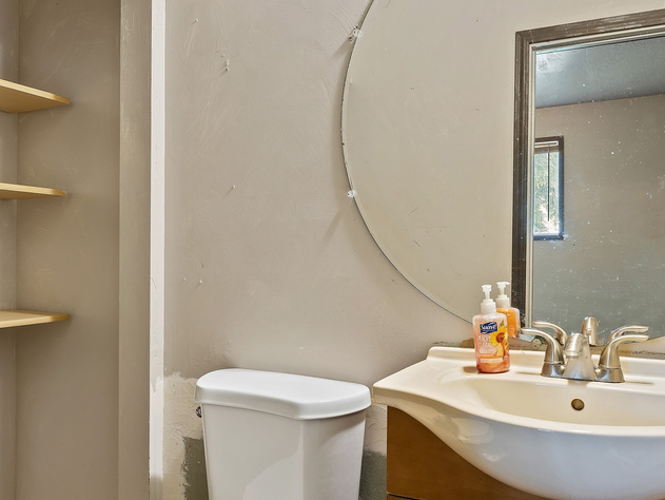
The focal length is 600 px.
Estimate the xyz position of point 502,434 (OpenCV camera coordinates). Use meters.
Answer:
(0.24, 0.25, 0.82)

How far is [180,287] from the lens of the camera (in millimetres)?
1678

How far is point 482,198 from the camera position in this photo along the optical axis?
49.8 inches

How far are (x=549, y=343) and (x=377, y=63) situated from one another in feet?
2.40

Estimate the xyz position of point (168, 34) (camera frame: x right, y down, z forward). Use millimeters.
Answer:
(-462, -607, 1697)

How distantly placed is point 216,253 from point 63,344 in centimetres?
67

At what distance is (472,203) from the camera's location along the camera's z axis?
1.27m

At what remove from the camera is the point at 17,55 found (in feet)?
6.68

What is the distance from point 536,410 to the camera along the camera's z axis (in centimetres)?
107

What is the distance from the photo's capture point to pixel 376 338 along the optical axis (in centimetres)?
139

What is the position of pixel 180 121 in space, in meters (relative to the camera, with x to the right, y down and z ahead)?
(-0.42, -0.36, 1.68)

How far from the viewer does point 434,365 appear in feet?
4.04

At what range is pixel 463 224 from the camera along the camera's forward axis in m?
1.28

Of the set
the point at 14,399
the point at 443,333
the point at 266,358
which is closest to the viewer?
the point at 443,333

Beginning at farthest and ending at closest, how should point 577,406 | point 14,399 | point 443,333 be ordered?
1. point 14,399
2. point 443,333
3. point 577,406

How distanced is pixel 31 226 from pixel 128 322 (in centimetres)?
58

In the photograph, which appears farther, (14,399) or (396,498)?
(14,399)

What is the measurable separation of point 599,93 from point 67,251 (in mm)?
1575

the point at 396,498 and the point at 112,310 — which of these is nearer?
the point at 396,498

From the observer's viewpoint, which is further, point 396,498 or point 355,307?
point 355,307

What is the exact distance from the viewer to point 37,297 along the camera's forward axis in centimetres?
197

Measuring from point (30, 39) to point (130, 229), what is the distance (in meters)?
0.83

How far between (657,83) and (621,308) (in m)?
0.43
